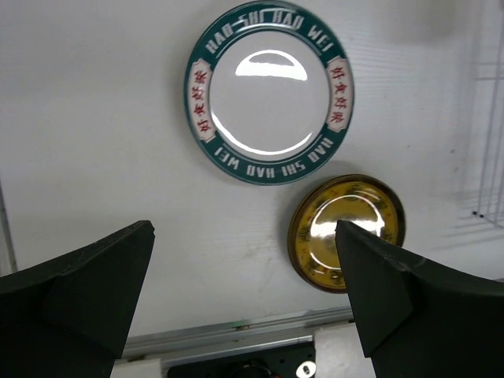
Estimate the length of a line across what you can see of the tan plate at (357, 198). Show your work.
Real size ≈ 15.2 cm
Opposite edges: (295, 269), (391, 189)
Apparent size = √((391 - 295)² + (269 - 189)²) = 125 px
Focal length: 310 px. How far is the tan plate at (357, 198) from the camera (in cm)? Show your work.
Distance from the camera = focal length · real size / apparent size = 310 · 15.2 / 125 = 37.7 cm
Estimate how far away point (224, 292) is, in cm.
37.7
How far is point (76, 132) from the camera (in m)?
0.300
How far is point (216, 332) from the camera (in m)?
0.388
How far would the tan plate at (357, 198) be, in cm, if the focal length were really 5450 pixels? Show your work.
Distance from the camera = focal length · real size / apparent size = 5450 · 15.2 / 125 = 662.7 cm
